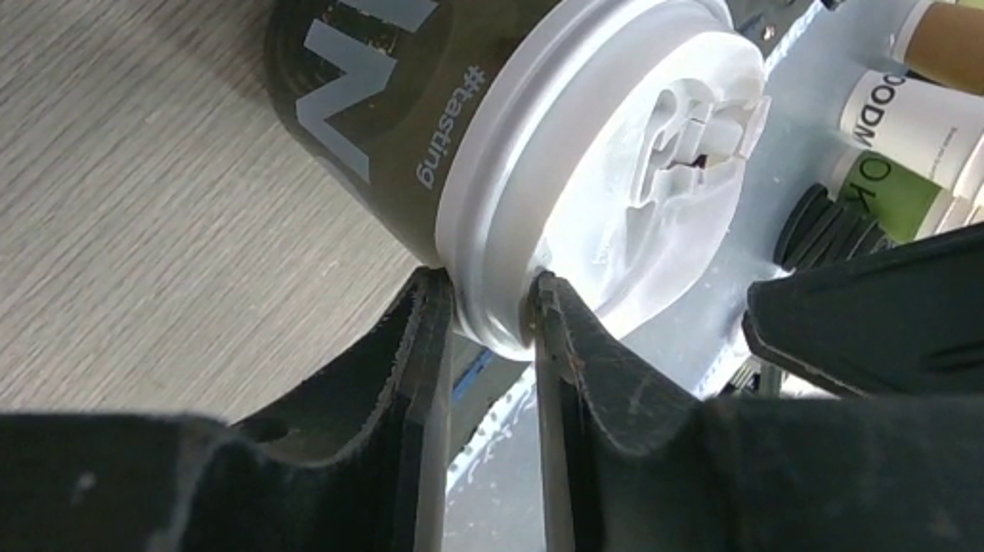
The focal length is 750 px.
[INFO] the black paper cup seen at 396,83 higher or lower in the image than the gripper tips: Higher
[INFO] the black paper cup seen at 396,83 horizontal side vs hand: Left
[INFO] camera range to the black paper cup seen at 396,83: 5.7 inches
